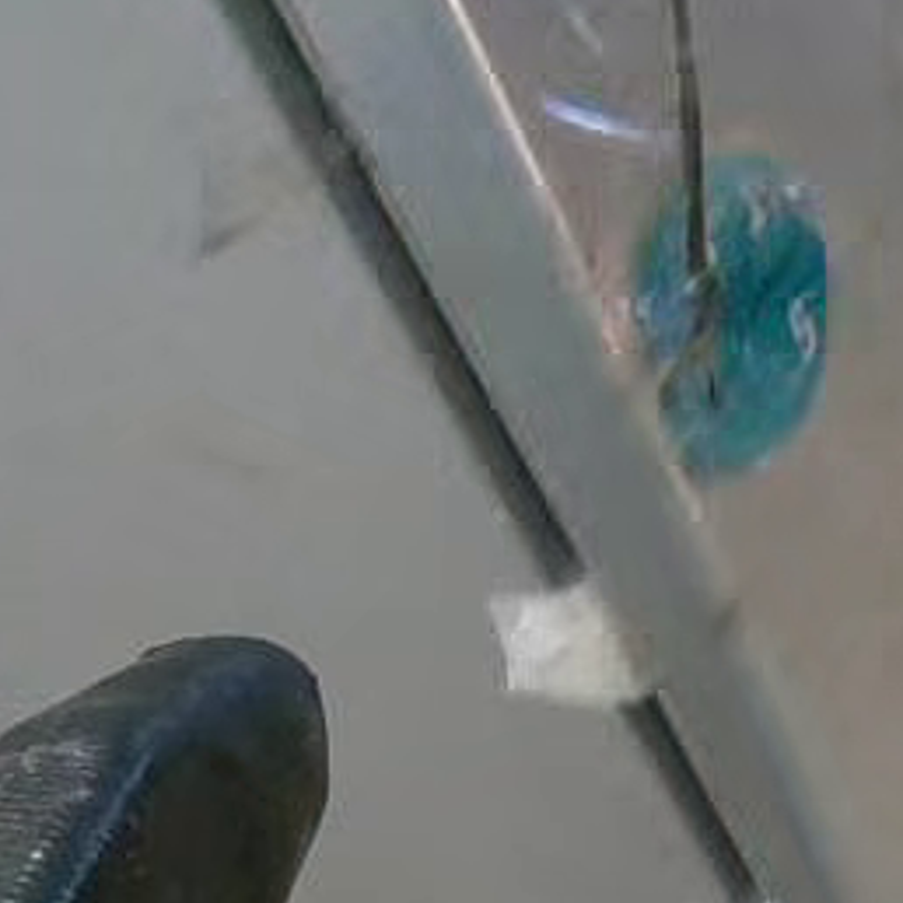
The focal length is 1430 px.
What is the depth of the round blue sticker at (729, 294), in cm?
32.7
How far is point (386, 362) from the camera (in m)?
0.303
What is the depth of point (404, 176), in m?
0.269
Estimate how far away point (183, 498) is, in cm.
38.5
